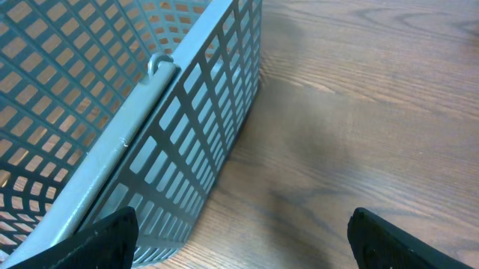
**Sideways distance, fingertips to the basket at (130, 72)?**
20.6 centimetres to the left

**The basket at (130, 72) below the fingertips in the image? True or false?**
False

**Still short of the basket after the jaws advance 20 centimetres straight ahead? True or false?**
True

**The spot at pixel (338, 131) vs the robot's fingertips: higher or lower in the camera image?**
Higher

